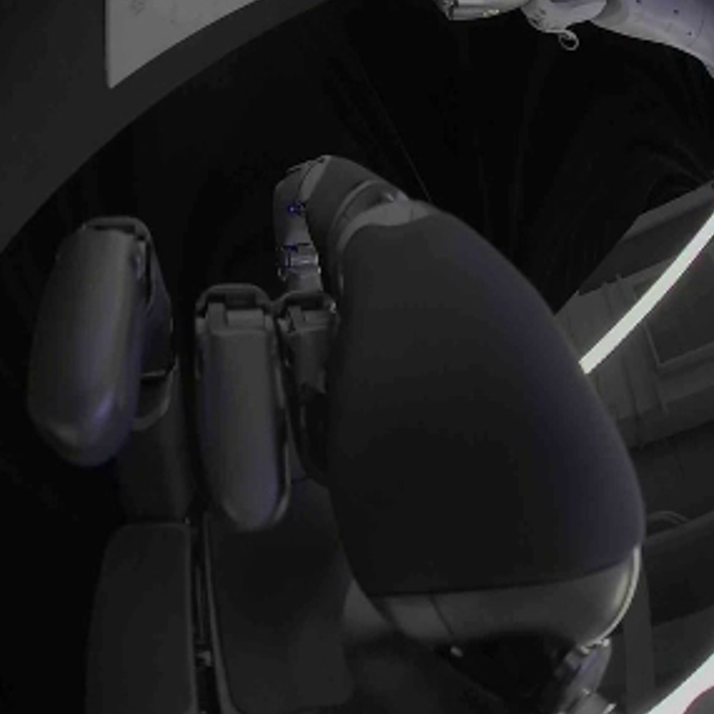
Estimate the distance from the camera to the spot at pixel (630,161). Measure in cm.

The distance from the camera to the spot at pixel (630,161) comes out to 90.9 cm.

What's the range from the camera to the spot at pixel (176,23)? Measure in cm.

Along the camera's viewing axis, the spot at pixel (176,23) is 20.1 cm out.

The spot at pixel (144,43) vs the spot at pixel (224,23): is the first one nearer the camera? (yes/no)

Yes.

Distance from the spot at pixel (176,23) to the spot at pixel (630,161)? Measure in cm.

distance from the spot at pixel (630,161) to the spot at pixel (176,23) is roughly 142.8 cm

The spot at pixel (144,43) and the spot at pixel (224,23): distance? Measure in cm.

Measured point to point, the spot at pixel (144,43) and the spot at pixel (224,23) are 15.8 cm apart.

